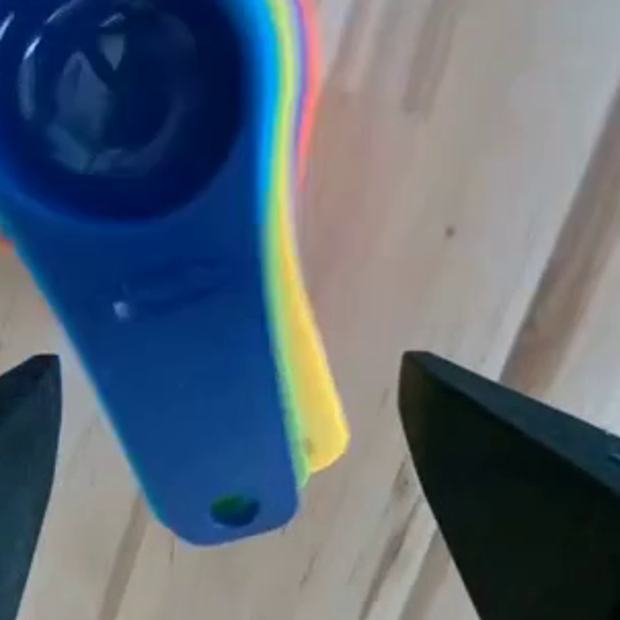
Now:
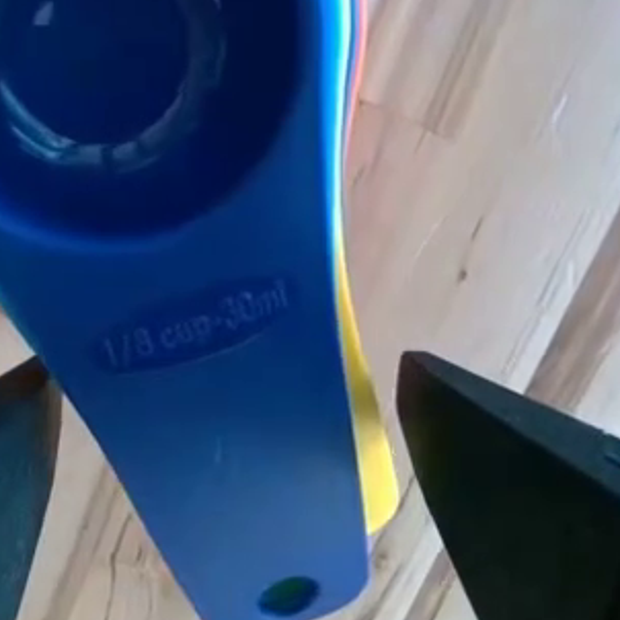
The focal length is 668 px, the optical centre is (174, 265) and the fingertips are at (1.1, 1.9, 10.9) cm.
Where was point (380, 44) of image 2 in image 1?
[358, 40]
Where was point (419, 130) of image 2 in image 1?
[398, 111]
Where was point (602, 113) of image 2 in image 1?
[560, 83]
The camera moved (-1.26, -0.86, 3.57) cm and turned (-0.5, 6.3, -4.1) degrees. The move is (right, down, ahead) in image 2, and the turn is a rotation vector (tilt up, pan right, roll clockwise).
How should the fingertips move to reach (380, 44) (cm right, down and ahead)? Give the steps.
Match in image 1: (358, 40)
Lens distortion: small
Corrected for the turn = (358, 40) rotated by (0.5, -6.3, 4.1) degrees = (297, 50)
Disparity in x = 297 - 380 = -83 px
Pixels from centre = 297 - 174 = 123 px
Depth = (focal length * move right - pixels from centre * move ahead) / disparity = (668 * (-1.26) - 123 * 3.57) / (-83) = (-841.68 - 439.11) / (-83) = -1280.79 / (-83) = 15.4 cm
Right of the camera = (x - centre x) * depth / focal length = (380 - 174) * 15.4 / 668 = 4.7 cm
Down from the camera = (y - centre y) * depth / focal length = (44 - 265) * 15.4 / 668 = -5.1 cm
From the fingertips = (right, down, depth) - fingertips = (4.7, -5.1, 15.4) - (1.1, 1.9, 10.9) = (3.6, -7.0, 4.5) cm
If I closed now, would that point be between the fingertips? no
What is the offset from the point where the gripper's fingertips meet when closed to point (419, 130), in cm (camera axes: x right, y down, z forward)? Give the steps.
Match in image 1: (398, 111)
Lens distortion: small
Corrected for the turn = (398, 111) rotated by (0.5, -6.3, 4.1) degrees = (329, 123)
Disparity in x = 329 - 419 = -90 px
Pixels from centre = 329 - 174 = 155 px
Depth = (focal length * move right - pixels from centre * move ahead) / disparity = (668 * (-1.26) - 155 * 3.57) / (-90) = (-841.68 - 553.35) / (-90) = -1395.03 / (-90) = 15.5 cm
Right of the camera = (x - centre x) * depth / focal length = (419 - 174) * 15.5 / 668 = 5.7 cm
Down from the camera = (y - centre y) * depth / focal length = (130 - 265) * 15.5 / 668 = -3.1 cm
From the fingertips = (right, down, depth) - fingertips = (5.7, -3.1, 15.5) - (1.1, 1.9, 10.9) = (4.6, -5.0, 4.6) cm
If I closed now, would that point be between the fingertips? no
